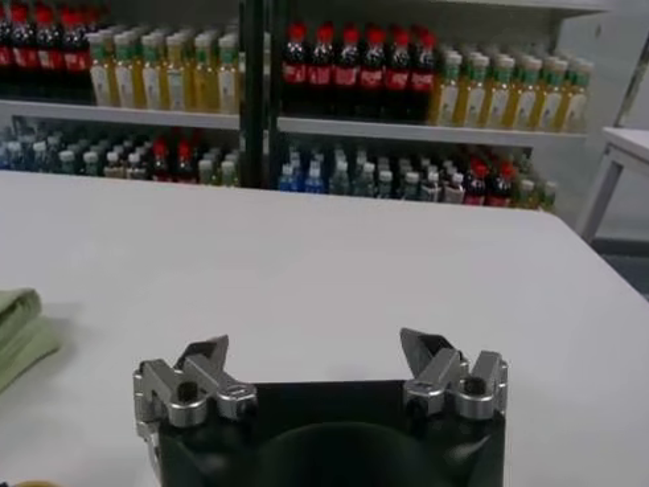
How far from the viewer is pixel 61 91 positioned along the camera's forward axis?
123.4 cm

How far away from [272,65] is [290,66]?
0.155ft

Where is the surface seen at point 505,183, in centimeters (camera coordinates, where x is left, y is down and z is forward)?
(-53.7, -17.9, 132.8)

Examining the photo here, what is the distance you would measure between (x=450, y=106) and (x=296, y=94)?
1.420 feet

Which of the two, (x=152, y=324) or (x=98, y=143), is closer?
(x=152, y=324)

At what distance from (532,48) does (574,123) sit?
1.245 ft

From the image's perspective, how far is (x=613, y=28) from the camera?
1183 millimetres

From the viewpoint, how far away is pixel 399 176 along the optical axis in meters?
1.379

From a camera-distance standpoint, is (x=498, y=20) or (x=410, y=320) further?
(x=498, y=20)

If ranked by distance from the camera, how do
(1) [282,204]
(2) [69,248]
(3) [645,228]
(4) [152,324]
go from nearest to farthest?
(4) [152,324] → (2) [69,248] → (1) [282,204] → (3) [645,228]

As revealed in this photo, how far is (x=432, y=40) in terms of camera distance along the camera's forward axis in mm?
1195

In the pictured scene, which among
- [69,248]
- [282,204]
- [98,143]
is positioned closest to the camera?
[69,248]

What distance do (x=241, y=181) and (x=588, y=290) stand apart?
98.8cm

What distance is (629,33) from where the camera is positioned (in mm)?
1131

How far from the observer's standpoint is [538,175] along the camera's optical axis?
4.654 feet

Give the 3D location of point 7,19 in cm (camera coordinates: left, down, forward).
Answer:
(87.5, -61.7, 116.8)

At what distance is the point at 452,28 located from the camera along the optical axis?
1448 millimetres

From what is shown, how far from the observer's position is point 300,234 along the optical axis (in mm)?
509

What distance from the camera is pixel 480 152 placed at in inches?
56.94

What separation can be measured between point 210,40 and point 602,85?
3.515 ft

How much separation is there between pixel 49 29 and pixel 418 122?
1.054 m

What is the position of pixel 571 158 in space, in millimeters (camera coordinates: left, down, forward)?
(-747, -258, 1355)

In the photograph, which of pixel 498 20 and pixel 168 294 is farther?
pixel 498 20
